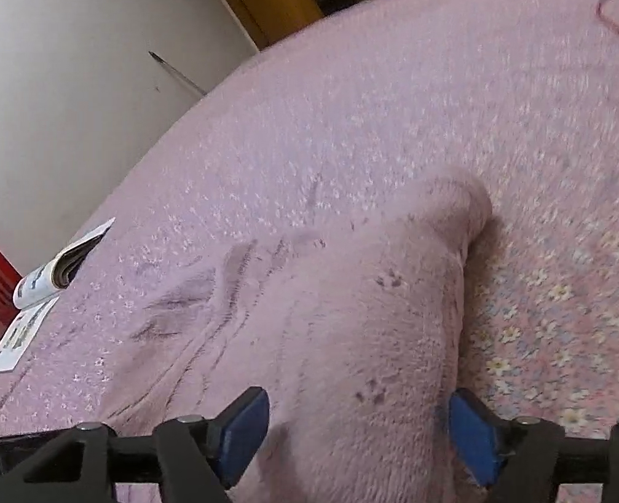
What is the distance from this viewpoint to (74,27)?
6.865 feet

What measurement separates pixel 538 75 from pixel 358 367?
381 millimetres

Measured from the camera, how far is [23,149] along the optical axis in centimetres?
180.5

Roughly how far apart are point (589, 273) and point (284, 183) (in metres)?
0.35

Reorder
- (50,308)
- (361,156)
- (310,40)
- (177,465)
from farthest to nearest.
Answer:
(310,40), (50,308), (361,156), (177,465)

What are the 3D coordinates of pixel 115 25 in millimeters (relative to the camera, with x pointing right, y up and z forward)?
(-1172, 1348, 2329)

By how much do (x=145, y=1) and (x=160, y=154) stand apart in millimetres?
2116

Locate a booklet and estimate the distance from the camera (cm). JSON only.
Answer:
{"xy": [51, 280], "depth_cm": 71.0}

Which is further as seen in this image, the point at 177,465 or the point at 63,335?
the point at 63,335

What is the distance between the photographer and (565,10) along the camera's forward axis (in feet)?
1.61

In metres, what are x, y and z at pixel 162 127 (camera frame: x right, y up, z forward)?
(-0.863, 0.727, 2.534)

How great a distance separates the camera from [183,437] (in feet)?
0.28

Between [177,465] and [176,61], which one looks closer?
[177,465]

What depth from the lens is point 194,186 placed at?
0.69 meters

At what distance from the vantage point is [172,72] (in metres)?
2.66

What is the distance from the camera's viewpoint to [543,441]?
78 mm

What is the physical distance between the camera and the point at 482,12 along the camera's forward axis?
25.74 inches

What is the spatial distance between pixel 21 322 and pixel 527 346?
917 millimetres
